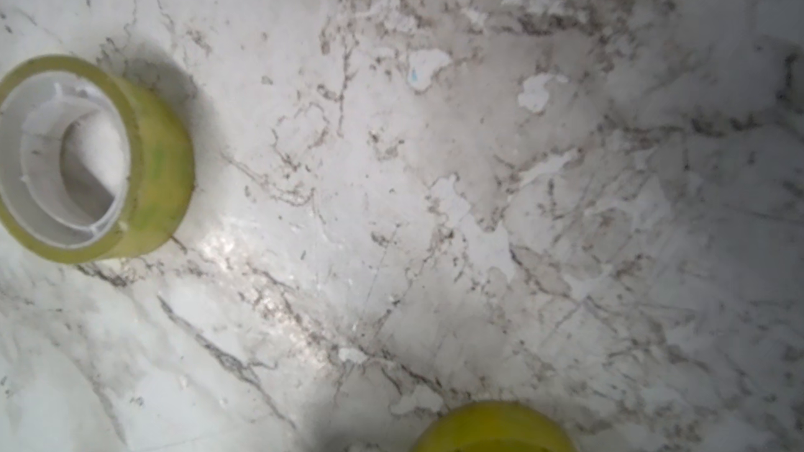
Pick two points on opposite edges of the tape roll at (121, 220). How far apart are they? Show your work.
Actual size ≈ 4.1 cm
Edge pixels: (41, 256), (122, 78)
Size in the image = √((122 - 41)² + (256 - 78)²) = 196 px
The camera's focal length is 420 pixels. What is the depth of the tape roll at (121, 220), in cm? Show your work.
Distance from the camera = focal length · actual size / size in the image = 420 · 4.1 / 196 = 8.8 cm
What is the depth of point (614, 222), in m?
0.092
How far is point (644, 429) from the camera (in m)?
0.095
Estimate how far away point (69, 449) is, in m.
0.119
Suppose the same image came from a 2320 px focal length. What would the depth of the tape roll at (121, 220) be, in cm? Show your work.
Distance from the camera = focal length · actual size / size in the image = 2320 · 4.1 / 196 = 48.5 cm
